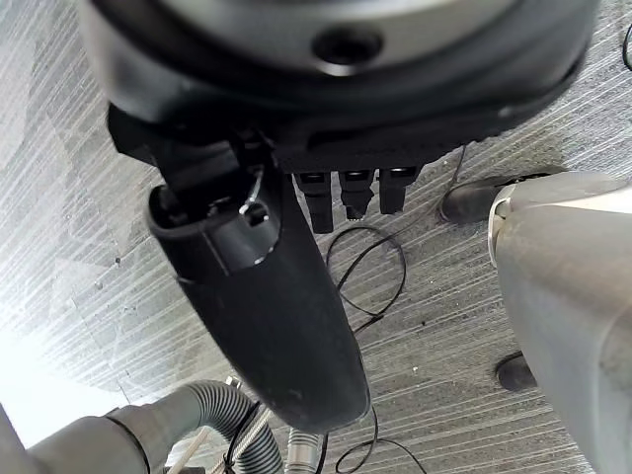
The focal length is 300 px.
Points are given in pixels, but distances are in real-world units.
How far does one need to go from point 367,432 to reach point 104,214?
0.893 meters

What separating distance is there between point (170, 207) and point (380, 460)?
830 millimetres

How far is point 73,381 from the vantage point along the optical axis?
103.4 cm

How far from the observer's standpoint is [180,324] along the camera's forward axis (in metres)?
0.817

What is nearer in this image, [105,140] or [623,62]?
[623,62]

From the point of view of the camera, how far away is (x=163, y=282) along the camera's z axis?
80.9 centimetres

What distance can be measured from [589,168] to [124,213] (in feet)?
3.288

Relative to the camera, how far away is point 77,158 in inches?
32.74

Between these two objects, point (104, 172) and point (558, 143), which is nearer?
point (558, 143)

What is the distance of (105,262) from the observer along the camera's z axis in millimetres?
871

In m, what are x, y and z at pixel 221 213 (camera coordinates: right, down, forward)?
(-0.019, -0.007, 0.060)

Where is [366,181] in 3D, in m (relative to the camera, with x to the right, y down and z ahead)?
(0.020, -0.025, 0.114)

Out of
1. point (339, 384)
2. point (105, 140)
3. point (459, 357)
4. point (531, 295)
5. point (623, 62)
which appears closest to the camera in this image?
point (339, 384)

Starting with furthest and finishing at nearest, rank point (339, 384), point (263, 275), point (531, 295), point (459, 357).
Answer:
point (459, 357) → point (531, 295) → point (339, 384) → point (263, 275)

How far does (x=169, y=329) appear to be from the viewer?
83.4 centimetres

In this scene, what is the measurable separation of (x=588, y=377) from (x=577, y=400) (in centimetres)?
1.5

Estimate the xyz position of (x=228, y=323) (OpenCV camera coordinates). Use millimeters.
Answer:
(-19, 17, 66)

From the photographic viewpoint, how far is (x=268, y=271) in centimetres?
6.5

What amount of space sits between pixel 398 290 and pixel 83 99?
934 millimetres

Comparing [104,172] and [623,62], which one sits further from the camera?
[104,172]

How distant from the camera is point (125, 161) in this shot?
775 mm

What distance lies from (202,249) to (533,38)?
0.071 m

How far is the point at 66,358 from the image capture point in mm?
1023
